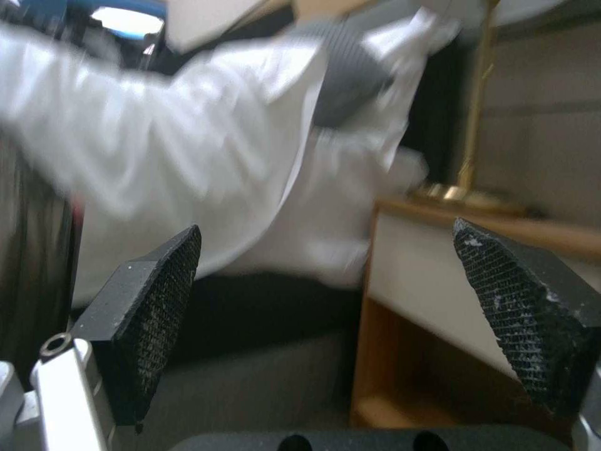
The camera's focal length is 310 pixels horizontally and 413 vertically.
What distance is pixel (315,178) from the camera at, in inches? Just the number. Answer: 23.5
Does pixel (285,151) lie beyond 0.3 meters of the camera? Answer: yep
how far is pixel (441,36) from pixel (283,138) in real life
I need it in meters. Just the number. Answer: 0.594
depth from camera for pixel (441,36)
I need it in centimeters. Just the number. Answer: 77.5
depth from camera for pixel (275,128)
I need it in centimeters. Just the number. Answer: 41.8
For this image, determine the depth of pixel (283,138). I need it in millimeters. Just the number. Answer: 418
